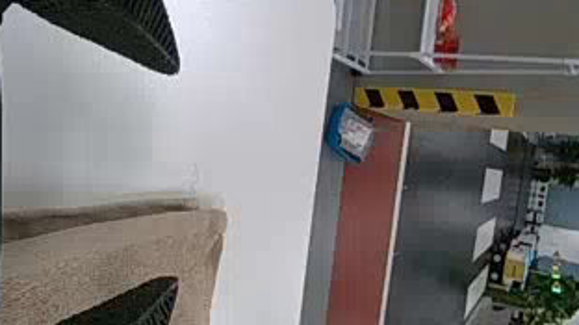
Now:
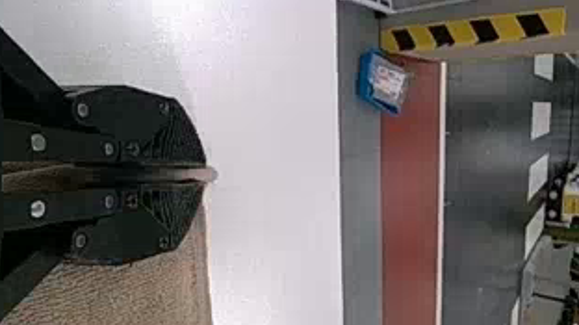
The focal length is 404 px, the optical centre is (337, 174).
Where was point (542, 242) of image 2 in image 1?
[483, 303]
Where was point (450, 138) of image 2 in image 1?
[406, 192]
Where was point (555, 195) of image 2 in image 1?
[499, 259]
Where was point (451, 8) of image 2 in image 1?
[420, 78]
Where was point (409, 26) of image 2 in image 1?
[380, 88]
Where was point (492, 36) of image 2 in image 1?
[452, 108]
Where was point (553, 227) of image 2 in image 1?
[494, 289]
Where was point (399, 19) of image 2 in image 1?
[373, 80]
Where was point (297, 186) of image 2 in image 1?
[281, 226]
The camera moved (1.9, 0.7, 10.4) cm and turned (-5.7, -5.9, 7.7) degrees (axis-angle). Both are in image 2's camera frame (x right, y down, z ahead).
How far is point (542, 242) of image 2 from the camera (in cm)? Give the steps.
In image 1: (483, 303)
Lens distortion: small
With the camera's turn undone = (483, 303) rotated by (5.7, 5.9, -7.7) degrees = (542, 241)
Shift in y = 241 − 242 = -1 px, too small to triangulate
Estimated depth ≈ 730.7 cm
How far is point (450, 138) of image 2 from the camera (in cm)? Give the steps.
In image 1: (406, 192)
Lens distortion: small
With the camera's turn undone = (406, 192) rotated by (5.7, 5.9, -7.7) degrees = (449, 139)
Shift in x = 449 − 450 = -1 px, too small to triangulate
Estimated depth ≈ 296.6 cm
